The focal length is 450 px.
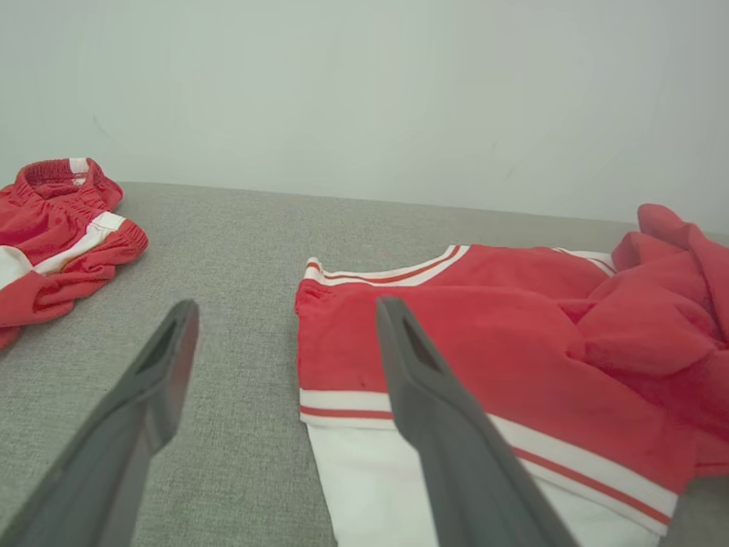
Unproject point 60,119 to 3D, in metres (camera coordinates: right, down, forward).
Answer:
(-0.431, -0.224, 0.565)

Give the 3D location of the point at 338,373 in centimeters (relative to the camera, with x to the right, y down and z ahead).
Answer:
(-1.3, 4.9, 21.4)

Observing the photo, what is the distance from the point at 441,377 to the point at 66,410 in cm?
20.3

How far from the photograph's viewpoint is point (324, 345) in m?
0.22

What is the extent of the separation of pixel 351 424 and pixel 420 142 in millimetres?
507

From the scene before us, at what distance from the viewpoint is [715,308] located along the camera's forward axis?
25.0 centimetres

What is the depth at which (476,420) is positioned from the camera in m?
0.08

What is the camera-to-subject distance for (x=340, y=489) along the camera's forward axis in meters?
0.19

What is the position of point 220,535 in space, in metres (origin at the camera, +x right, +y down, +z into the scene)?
(-0.058, 0.108, 0.165)

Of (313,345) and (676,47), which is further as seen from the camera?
(676,47)

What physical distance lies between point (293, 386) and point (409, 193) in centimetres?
48.8

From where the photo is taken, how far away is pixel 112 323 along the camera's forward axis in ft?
0.81

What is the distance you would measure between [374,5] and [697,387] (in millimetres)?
529

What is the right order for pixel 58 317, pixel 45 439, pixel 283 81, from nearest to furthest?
1. pixel 45 439
2. pixel 58 317
3. pixel 283 81

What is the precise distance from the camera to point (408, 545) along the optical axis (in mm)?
176

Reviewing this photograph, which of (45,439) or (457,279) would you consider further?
(457,279)

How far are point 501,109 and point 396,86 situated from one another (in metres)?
0.14

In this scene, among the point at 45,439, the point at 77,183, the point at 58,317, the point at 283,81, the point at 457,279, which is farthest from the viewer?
the point at 283,81

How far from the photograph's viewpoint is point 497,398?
8.37 inches

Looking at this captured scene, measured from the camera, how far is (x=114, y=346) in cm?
23.2

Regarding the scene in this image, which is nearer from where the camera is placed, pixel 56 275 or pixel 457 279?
pixel 56 275

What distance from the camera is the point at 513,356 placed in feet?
0.69

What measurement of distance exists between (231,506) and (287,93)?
0.54 m
